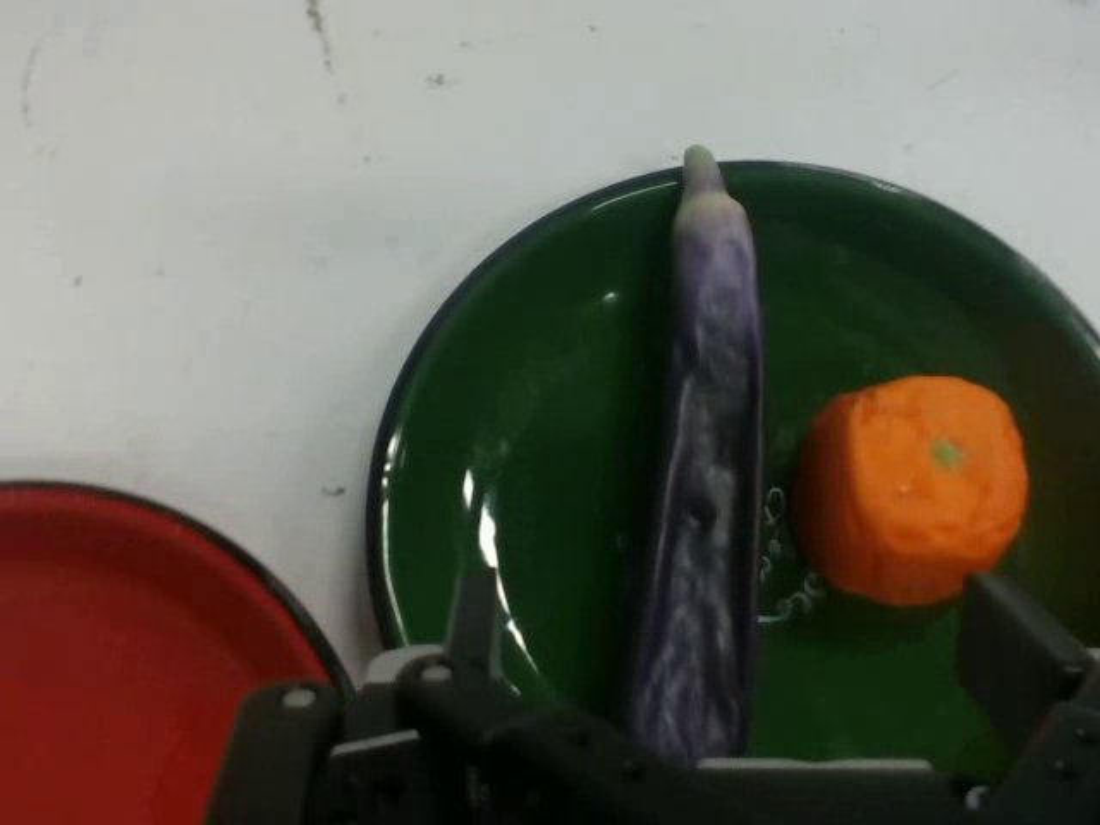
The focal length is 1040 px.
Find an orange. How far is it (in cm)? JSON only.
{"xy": [910, 490], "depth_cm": 25.8}
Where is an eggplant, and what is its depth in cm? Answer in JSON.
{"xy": [705, 501], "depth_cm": 28.6}
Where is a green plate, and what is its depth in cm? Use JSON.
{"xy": [514, 449], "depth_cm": 33.2}
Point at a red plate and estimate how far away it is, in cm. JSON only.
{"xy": [119, 671], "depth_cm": 31.0}
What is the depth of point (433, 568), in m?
0.31
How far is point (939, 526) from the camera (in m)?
0.26
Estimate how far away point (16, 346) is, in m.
0.37
